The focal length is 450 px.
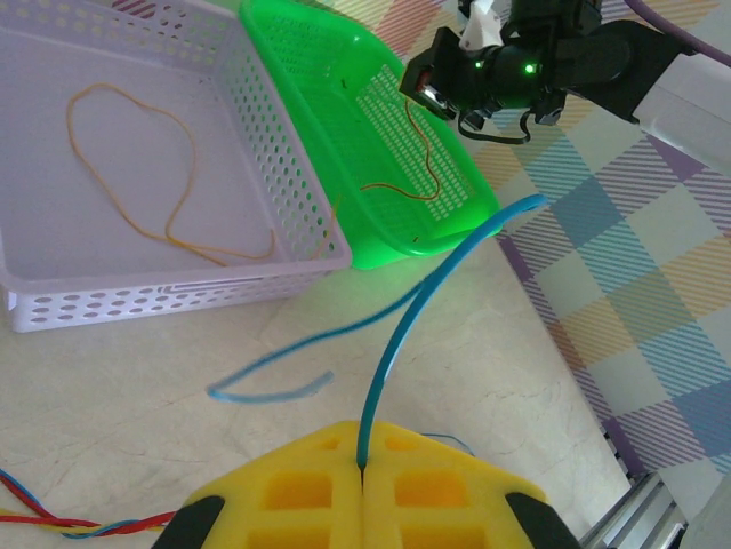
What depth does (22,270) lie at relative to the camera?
31.6cm

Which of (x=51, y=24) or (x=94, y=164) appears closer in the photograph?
(x=94, y=164)

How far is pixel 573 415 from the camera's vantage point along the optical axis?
625 mm

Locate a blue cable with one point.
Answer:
(394, 343)

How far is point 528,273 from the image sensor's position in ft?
2.661

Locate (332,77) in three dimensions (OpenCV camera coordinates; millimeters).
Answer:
(-40, -305, 686)

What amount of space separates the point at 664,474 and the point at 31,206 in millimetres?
859

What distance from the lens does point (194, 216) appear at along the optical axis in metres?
0.427

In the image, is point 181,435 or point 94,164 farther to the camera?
point 94,164

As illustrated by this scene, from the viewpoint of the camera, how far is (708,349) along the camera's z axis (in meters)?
0.622

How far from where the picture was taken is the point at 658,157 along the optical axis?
2.148ft

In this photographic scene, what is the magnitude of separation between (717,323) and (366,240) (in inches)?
20.60

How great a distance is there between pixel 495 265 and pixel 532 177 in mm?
202

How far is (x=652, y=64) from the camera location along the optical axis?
1.042 feet

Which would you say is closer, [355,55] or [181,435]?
[181,435]

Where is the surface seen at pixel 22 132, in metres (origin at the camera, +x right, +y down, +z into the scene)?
(-0.281, -0.120, 0.370)

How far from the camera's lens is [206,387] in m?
0.352

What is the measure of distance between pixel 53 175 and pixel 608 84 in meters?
0.446
